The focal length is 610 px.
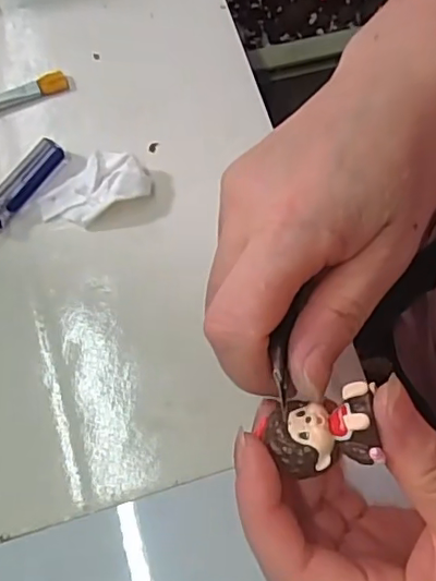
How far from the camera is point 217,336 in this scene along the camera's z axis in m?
0.196

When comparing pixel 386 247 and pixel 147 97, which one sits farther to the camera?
pixel 147 97

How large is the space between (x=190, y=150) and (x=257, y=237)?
0.125m

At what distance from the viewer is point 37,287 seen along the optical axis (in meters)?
0.294

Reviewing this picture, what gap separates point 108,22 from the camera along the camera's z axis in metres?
0.337

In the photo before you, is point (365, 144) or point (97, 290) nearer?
point (365, 144)

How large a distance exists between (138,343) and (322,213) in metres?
0.122

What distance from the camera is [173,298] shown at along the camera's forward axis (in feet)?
0.945

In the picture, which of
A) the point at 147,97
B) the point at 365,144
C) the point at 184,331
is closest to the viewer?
the point at 365,144

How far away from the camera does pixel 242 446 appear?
7.60 inches

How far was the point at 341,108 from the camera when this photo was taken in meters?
0.214

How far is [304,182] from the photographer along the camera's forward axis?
0.199 m

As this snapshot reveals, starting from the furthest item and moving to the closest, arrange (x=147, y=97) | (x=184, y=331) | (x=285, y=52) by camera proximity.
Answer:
(x=285, y=52) > (x=147, y=97) > (x=184, y=331)

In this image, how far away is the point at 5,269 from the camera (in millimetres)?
295

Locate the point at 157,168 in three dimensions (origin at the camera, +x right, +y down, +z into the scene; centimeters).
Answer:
(-3.0, -6.2, 30.8)

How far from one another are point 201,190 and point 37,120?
3.69 inches

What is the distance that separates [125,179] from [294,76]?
12.11 inches

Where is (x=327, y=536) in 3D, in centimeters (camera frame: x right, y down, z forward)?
(4.0, 8.8, 21.9)

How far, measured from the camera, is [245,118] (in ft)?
1.024

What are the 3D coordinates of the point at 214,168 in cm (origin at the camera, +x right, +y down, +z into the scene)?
(-0.1, -6.1, 30.4)

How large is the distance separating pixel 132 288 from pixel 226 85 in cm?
11.8

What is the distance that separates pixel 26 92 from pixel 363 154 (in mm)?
197
